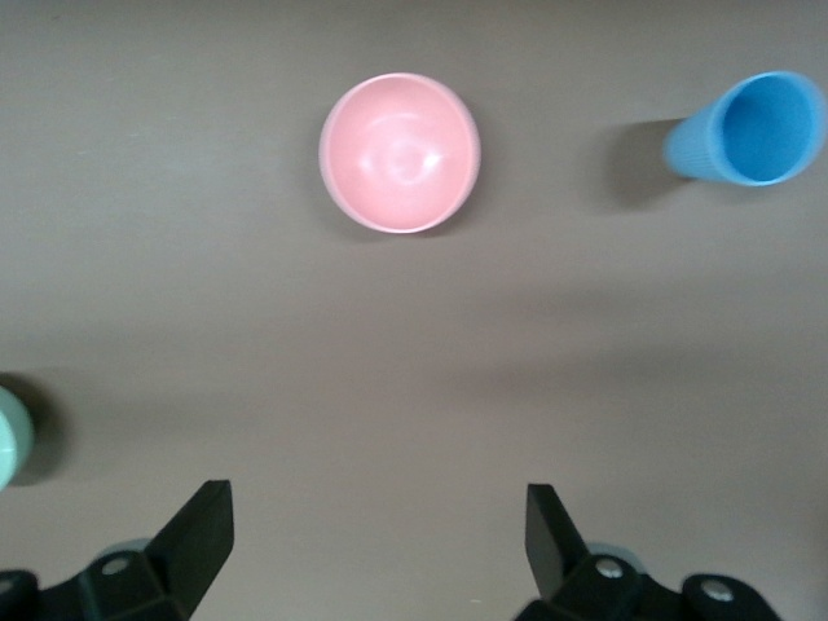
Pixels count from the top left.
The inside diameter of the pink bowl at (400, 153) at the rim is 0.128 meters.
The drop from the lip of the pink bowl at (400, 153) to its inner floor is 0.041 meters.
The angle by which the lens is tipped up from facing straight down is 11°.
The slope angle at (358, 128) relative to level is 46°.
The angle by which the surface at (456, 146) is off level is 50°.
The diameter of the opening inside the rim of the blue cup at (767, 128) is 0.077 meters.
